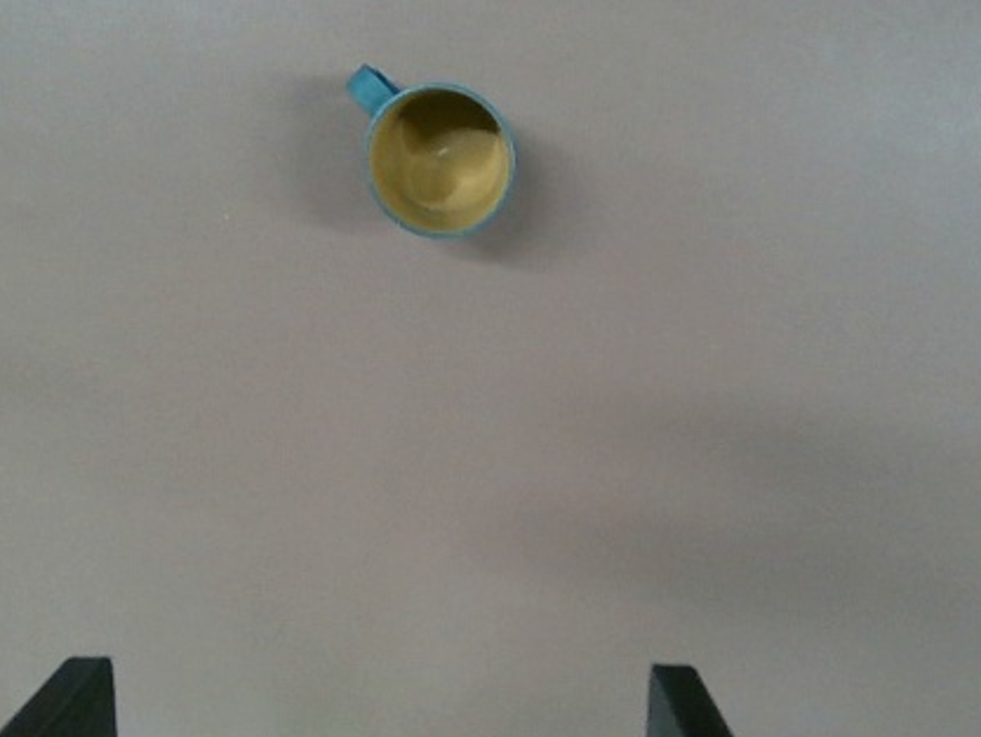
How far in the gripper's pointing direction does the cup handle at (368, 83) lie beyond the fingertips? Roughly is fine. 14 inches from the fingertips.
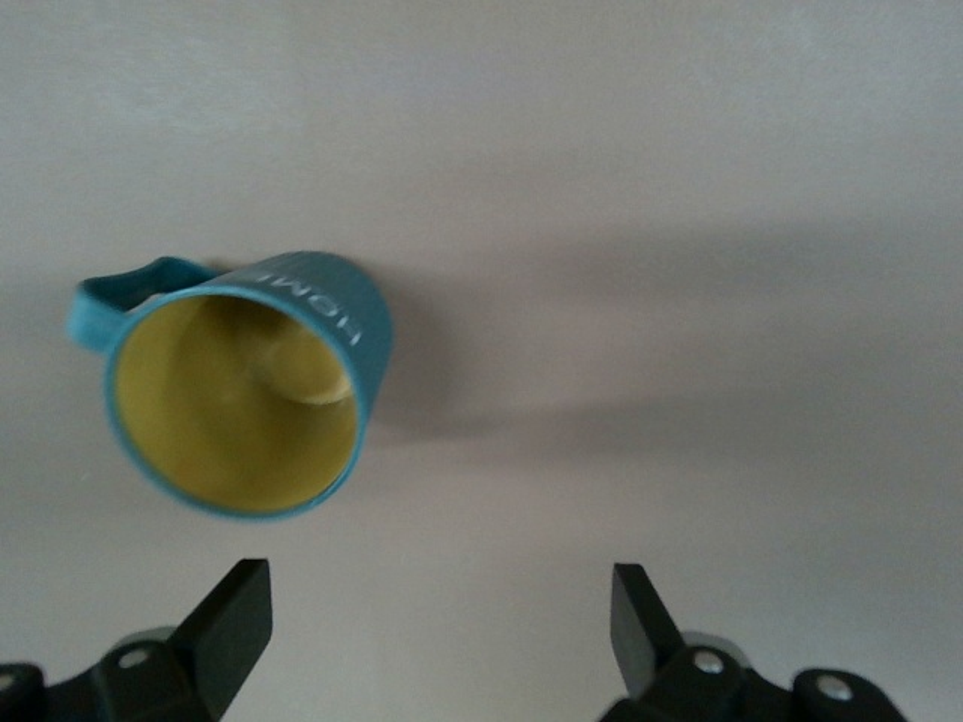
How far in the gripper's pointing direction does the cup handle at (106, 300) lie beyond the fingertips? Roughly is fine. 2 inches from the fingertips.
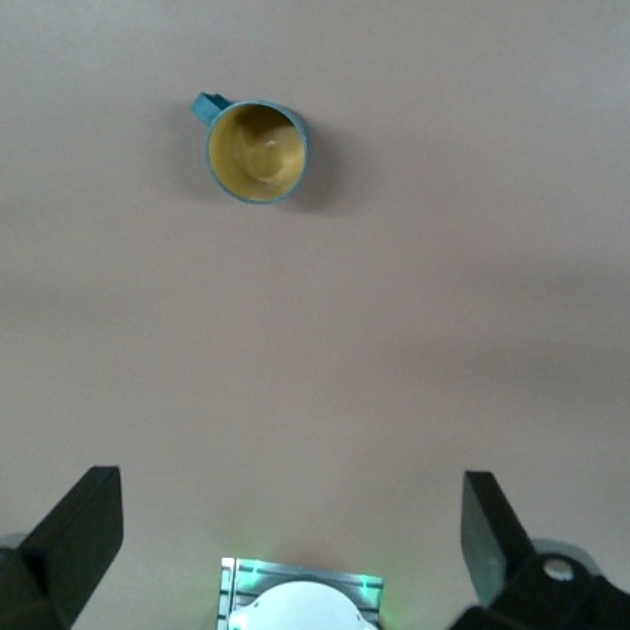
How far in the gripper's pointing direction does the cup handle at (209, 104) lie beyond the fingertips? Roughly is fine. 13 inches from the fingertips.
